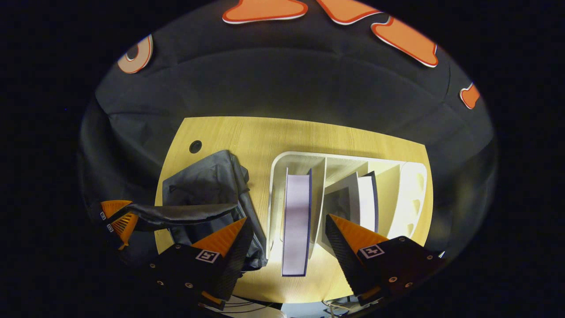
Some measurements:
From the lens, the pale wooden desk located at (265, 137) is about 17.5in away.
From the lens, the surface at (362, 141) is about 17.8in away.
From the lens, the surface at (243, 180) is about 14.5in away.
